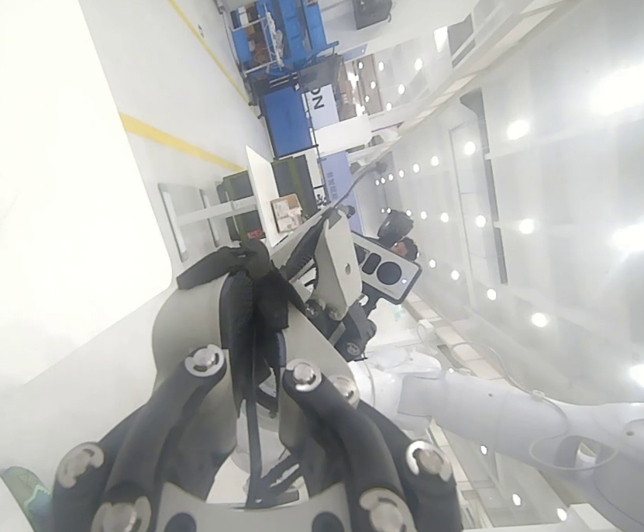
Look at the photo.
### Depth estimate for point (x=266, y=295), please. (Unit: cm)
12.0

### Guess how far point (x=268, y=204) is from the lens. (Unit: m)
2.224

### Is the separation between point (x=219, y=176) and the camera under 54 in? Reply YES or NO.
NO

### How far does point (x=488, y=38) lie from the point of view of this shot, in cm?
515.2

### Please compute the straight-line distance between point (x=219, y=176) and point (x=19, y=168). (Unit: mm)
3123

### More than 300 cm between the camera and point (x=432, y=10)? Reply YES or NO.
YES

